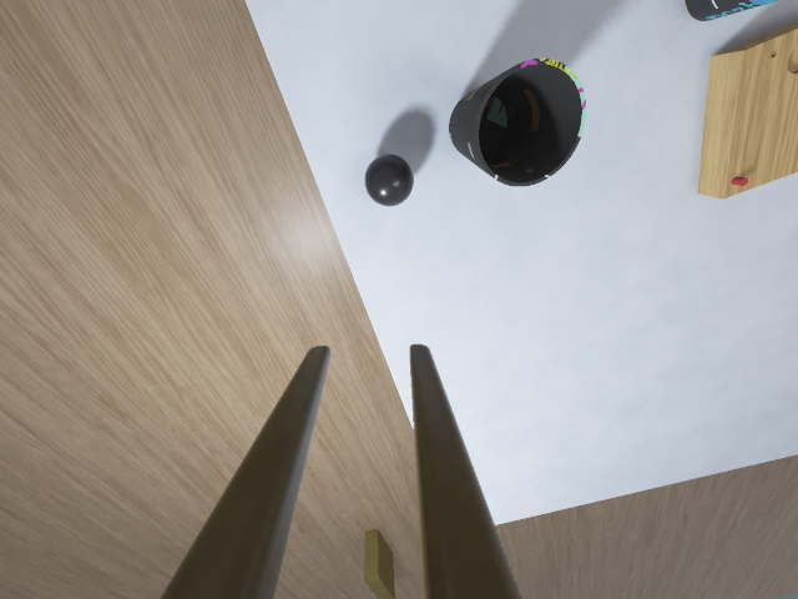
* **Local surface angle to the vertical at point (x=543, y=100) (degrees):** 4
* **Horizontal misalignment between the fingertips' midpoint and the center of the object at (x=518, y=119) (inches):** 5
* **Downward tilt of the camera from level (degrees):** 61
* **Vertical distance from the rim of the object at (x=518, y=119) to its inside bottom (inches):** 4
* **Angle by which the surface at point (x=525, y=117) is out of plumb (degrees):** 4
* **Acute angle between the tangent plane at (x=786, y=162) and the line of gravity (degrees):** 90
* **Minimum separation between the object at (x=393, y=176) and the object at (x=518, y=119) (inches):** 2
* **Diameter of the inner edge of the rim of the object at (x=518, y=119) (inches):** 3
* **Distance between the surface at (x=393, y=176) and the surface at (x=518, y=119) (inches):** 5
